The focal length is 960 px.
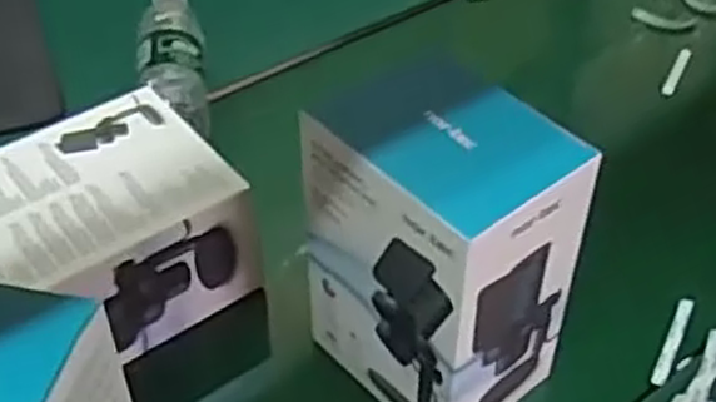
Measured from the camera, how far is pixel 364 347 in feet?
2.269

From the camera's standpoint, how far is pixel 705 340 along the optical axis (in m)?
0.746

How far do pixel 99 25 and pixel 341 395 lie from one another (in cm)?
54.4

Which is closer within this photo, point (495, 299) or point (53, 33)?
point (495, 299)

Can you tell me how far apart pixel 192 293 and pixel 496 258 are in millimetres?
282

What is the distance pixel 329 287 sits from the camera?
68.8 cm

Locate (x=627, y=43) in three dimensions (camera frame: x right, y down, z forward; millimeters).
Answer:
(345, -202, 1213)

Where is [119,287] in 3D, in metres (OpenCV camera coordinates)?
(-0.168, 0.062, 0.698)

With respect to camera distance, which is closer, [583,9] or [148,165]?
[148,165]

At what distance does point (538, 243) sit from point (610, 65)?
2.401ft

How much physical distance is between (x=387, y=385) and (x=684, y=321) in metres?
0.253

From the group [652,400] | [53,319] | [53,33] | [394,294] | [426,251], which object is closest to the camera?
[53,319]

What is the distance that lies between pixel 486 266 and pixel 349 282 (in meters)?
0.133

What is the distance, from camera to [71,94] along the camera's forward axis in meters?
0.971

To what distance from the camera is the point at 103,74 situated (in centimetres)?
100.3

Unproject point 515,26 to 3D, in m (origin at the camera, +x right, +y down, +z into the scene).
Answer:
(0.210, -0.232, 1.278)

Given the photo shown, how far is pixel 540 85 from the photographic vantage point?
4.261 ft

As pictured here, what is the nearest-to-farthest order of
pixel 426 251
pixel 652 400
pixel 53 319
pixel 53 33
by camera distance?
pixel 53 319 < pixel 426 251 < pixel 652 400 < pixel 53 33

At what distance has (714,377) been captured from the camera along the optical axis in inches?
28.40

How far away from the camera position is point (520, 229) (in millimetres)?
556

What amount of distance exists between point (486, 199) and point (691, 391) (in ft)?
0.859

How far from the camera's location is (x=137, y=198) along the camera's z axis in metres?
0.708
